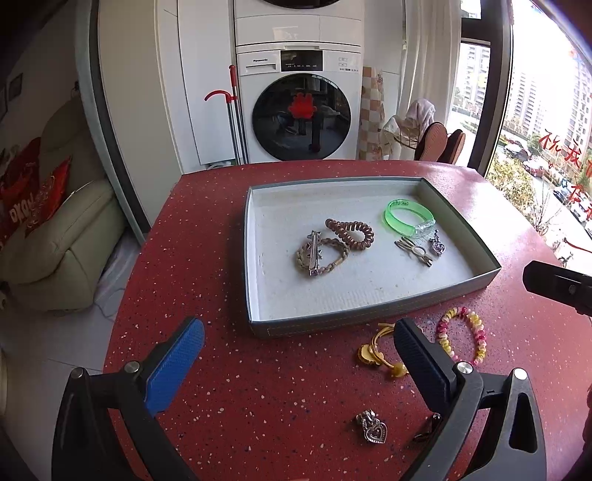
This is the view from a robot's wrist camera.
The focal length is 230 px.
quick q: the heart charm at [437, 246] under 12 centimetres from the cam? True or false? false
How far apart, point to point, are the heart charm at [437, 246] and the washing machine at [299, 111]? 100 centimetres or so.
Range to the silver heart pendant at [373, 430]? 13 centimetres from the camera.
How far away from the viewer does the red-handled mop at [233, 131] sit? About 82 centimetres.
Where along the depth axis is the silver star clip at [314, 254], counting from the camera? About 25 centimetres.
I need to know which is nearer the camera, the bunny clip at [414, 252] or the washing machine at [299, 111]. Pretty sure it's the bunny clip.
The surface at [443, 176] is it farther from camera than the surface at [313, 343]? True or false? true
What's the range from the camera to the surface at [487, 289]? The depth is 22 centimetres.
